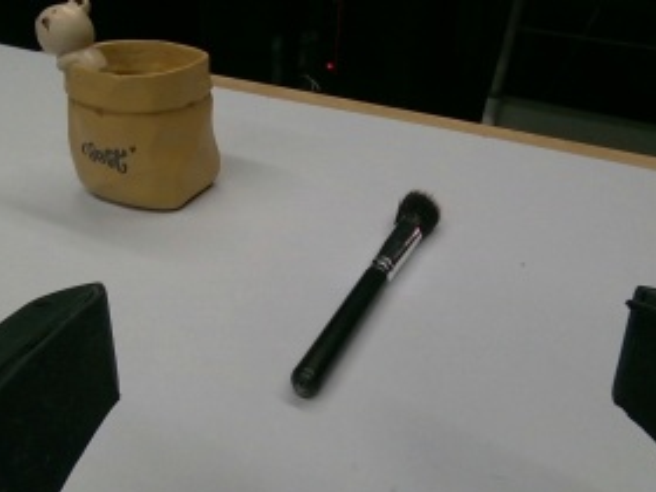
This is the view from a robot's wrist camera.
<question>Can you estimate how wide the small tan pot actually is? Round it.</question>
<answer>The small tan pot measures 3 in across.</answer>
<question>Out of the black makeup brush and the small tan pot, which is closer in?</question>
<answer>In the comparison between the black makeup brush and the small tan pot, the closer to the camera is the black makeup brush.</answer>
